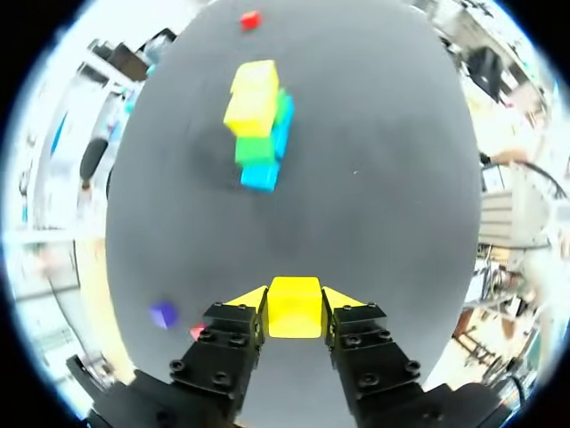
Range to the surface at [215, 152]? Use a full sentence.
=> The range from the camera to the surface at [215, 152] is 8.6 inches.
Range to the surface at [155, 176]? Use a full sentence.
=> The range from the camera to the surface at [155, 176] is 9.0 inches.
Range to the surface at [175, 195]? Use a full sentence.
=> The range from the camera to the surface at [175, 195] is 8.8 inches.
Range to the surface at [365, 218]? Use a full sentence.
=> The range from the camera to the surface at [365, 218] is 7.8 inches.
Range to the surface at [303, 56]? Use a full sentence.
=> The range from the camera to the surface at [303, 56] is 8.3 inches.
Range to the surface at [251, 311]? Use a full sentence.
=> The range from the camera to the surface at [251, 311] is 3.0 inches.
